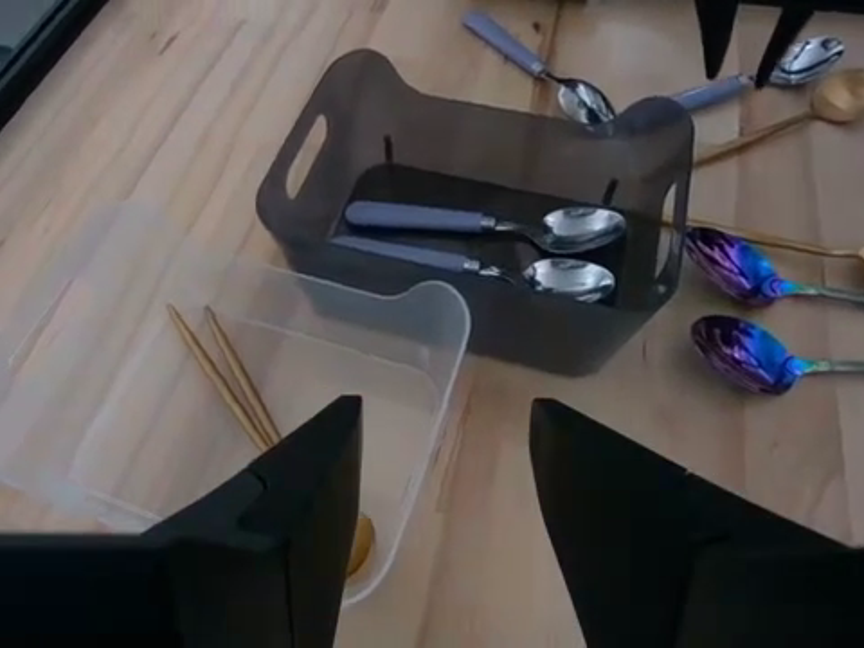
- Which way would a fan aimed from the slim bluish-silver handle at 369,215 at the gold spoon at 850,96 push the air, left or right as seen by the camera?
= right
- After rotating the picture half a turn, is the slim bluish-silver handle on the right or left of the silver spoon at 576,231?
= right
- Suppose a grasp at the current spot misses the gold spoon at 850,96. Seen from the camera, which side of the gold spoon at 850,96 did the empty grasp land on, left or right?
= left
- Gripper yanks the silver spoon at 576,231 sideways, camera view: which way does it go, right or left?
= left
